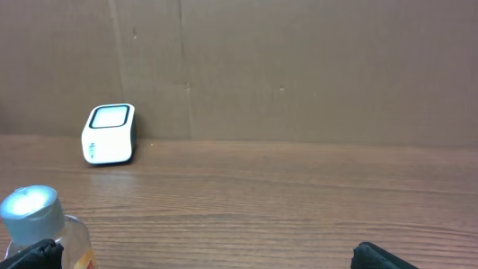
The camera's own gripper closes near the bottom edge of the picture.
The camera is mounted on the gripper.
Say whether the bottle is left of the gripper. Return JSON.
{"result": true}

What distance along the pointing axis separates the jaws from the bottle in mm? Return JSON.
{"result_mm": 62}

